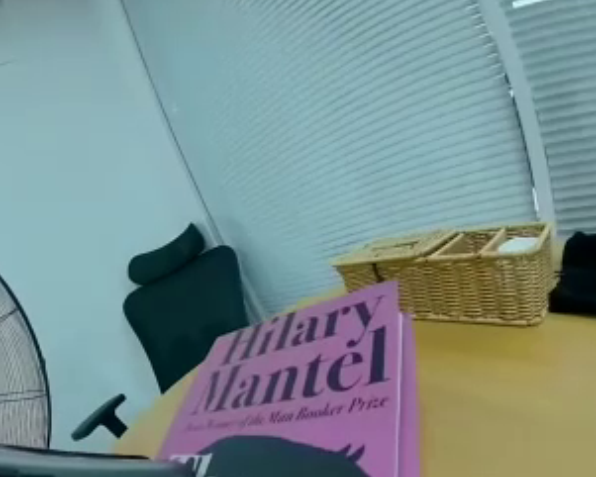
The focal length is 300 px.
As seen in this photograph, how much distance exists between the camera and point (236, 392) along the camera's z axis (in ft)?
0.466

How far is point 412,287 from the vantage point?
1.214ft

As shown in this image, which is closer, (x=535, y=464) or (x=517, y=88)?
(x=535, y=464)

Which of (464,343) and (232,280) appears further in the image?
(232,280)

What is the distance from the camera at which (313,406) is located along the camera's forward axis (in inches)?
4.47

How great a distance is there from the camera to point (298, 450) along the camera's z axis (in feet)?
0.331

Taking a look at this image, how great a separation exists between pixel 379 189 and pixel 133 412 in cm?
117.4

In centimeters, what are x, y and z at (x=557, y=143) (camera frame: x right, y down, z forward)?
(47.3, -21.9, 46.7)

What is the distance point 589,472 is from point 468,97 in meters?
0.654

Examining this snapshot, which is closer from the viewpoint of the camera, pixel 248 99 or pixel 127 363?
pixel 248 99

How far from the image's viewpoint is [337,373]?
4.78 inches

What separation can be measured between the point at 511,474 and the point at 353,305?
0.502ft

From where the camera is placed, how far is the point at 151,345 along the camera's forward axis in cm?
104.1

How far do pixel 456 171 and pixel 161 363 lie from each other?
1.117 m

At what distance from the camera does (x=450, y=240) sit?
15.47 inches

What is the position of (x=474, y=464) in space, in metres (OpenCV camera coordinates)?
(0.118, 0.145, 0.138)

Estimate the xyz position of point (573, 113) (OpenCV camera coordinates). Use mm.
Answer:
(483, -274, 436)

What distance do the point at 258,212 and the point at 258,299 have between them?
0.362 m

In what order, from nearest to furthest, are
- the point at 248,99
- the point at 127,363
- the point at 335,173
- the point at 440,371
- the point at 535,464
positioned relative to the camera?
the point at 535,464
the point at 440,371
the point at 335,173
the point at 248,99
the point at 127,363

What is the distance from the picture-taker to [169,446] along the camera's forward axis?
134 mm

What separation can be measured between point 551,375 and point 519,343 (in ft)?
0.195

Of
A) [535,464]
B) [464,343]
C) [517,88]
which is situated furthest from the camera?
[517,88]

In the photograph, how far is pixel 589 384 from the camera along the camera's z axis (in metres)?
0.150
